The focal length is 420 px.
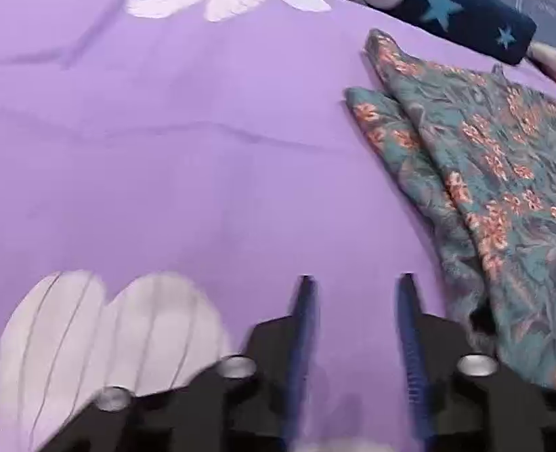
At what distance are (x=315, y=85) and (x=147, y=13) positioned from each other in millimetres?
163

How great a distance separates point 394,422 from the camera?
128mm

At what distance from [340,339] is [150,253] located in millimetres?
78

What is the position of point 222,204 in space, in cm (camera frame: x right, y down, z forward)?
(-2.4, -0.9, 17.8)

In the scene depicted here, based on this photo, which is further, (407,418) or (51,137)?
(51,137)

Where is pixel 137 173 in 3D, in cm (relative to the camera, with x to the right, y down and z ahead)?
(-6.4, -2.2, 18.1)

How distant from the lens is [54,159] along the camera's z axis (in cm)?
17.5

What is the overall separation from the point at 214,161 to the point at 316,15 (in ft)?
0.728

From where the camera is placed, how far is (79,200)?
16.5 centimetres

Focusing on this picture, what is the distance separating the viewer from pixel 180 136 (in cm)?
20.2

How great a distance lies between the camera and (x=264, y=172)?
196 millimetres

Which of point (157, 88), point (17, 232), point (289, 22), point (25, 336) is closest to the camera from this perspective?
point (25, 336)

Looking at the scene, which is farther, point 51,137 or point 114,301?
point 51,137

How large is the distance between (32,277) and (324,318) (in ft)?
0.370

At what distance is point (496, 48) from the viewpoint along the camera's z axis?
17.09 inches

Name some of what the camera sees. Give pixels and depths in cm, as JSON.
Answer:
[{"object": "teal floral garment", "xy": [552, 211], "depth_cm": 22.1}, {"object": "purple flowered bedspread", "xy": [126, 122], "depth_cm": 20.3}]

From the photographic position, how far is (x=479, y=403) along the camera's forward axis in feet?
0.235

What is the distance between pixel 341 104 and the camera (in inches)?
9.76
